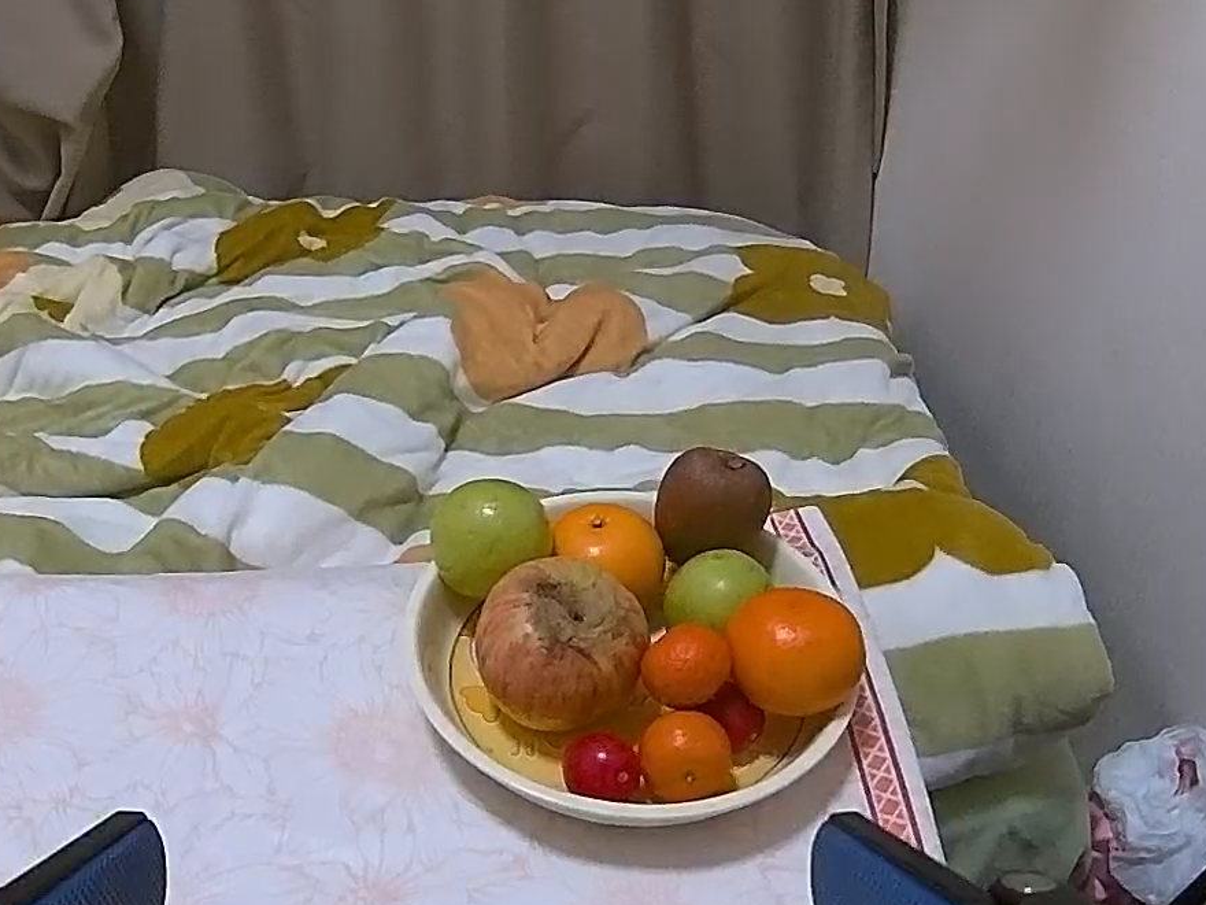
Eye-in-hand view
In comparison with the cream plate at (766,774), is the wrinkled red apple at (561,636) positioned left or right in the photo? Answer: left
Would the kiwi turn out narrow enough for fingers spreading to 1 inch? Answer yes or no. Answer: no
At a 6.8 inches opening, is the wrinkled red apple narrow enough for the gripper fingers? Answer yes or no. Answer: yes
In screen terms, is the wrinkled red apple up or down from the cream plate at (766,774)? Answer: up
